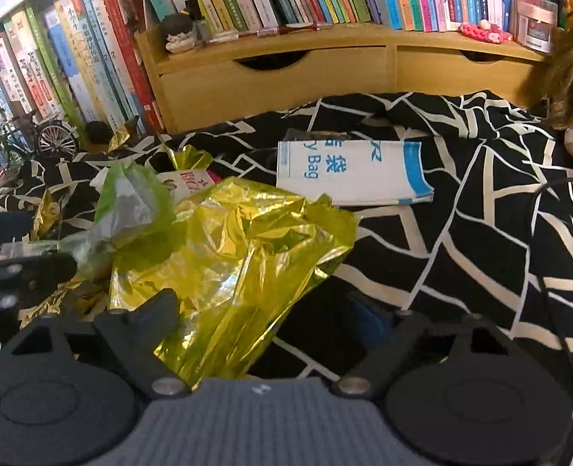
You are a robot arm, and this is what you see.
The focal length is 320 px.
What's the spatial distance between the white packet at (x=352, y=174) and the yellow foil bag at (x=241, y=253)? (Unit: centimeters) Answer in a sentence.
The yellow foil bag at (x=241, y=253) lies at a distance from the white packet at (x=352, y=174) of about 13.6 cm.
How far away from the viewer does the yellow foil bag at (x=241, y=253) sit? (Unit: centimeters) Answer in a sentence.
The distance between the lens and the yellow foil bag at (x=241, y=253) is 13.8 cm.
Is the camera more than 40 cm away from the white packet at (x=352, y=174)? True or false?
false
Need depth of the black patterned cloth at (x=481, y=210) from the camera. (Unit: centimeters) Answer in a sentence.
From the viewpoint of this photo, the black patterned cloth at (x=481, y=210) is 20.5 cm away.
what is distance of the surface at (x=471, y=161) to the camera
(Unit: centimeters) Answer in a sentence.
The range from the camera to the surface at (x=471, y=161) is 24.1 cm.
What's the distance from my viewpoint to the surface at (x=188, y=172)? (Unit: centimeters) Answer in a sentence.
The depth of the surface at (x=188, y=172) is 25.0 cm.
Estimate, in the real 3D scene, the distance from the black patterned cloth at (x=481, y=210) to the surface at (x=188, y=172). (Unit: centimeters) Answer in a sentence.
distance from the black patterned cloth at (x=481, y=210) to the surface at (x=188, y=172) is roughly 23.3 cm
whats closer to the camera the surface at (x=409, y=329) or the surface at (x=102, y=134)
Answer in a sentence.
Looking at the surface at (x=409, y=329) and the surface at (x=102, y=134), what sits nearer the lens is the surface at (x=409, y=329).
